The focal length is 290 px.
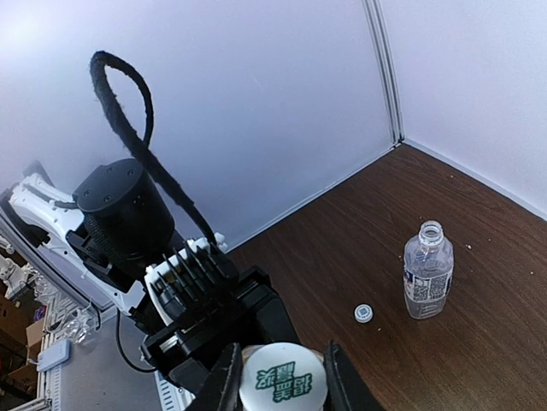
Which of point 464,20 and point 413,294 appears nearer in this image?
point 413,294

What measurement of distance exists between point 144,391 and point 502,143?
0.905 m

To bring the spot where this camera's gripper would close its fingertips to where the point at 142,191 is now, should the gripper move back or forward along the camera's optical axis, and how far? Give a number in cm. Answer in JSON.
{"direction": "forward", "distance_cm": 8.3}

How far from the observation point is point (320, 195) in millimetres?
729

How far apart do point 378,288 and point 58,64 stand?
72.0 centimetres

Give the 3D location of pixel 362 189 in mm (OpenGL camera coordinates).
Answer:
(208, 34, -690)

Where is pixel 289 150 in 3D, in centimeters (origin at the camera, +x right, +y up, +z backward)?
(2.8, 12.9, -69.6)

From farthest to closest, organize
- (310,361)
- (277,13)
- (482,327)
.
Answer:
(277,13), (482,327), (310,361)

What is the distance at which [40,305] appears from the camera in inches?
29.26

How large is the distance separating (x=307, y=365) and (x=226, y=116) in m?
0.572

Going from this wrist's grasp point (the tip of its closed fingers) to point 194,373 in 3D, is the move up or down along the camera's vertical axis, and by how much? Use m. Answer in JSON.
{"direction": "down", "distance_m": 0.042}

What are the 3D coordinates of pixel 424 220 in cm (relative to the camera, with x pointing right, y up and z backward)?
(30.8, -3.5, -55.5)

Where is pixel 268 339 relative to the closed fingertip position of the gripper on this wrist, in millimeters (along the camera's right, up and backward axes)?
(-7, -26, -67)

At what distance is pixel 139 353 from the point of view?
533mm

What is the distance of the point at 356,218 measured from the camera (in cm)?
62.8

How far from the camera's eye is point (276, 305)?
6.91 inches

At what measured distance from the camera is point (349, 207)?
660mm

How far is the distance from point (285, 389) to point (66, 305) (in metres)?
0.951

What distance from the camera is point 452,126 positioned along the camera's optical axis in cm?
60.2

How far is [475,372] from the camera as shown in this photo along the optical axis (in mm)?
311

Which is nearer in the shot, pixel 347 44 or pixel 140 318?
pixel 140 318

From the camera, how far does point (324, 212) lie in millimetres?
677

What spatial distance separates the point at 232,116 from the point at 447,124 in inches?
20.29

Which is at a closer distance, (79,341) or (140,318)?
(140,318)

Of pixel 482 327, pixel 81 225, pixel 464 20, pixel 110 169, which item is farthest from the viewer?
pixel 464 20

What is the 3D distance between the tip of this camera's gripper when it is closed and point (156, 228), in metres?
0.137

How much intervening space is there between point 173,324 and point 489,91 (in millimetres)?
650
